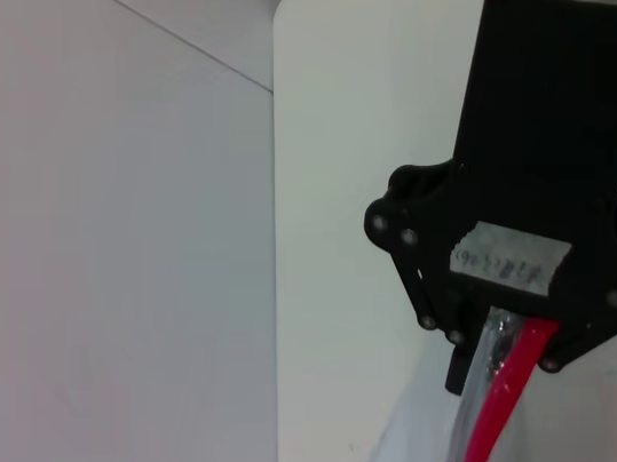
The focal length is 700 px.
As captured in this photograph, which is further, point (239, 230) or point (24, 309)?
point (239, 230)

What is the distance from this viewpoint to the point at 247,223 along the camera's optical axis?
0.902 feet

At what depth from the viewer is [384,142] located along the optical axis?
0.23m

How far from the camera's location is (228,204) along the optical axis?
0.886 feet

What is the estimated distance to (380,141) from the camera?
0.23 metres

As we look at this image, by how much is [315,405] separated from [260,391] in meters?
0.03

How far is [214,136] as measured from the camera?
0.27 m

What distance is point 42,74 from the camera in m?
0.23

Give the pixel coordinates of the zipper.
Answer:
(497, 414)

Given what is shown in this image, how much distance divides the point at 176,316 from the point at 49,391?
5.0 cm

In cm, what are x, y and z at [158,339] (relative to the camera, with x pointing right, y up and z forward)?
(-5.1, -3.7, 23.5)

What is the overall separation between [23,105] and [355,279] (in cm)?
11.9

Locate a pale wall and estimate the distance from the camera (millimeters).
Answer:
(97, 232), 227 millimeters

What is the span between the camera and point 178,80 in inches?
10.46

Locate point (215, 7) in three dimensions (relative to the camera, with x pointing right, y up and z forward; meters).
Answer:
(-0.038, 0.093, 0.288)

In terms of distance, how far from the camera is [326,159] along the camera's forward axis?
0.26 meters

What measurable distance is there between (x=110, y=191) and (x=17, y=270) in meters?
0.04
